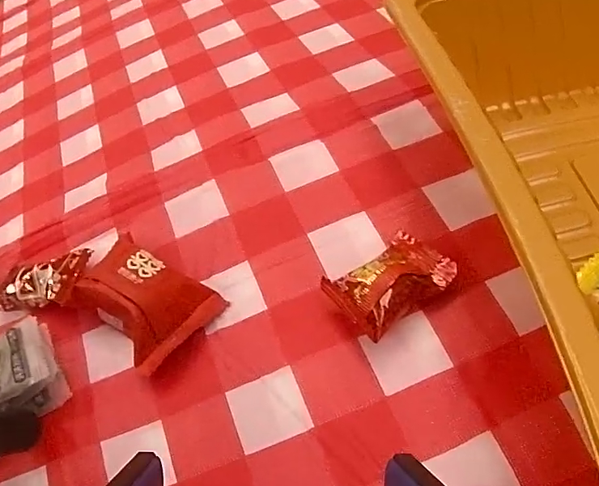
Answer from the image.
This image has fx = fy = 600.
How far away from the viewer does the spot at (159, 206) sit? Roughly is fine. 29 cm
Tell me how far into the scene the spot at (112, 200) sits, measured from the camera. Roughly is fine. 30 cm
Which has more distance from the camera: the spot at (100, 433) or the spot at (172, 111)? the spot at (172, 111)
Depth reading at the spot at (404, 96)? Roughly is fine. 31 cm
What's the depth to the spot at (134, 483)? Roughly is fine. 10 cm
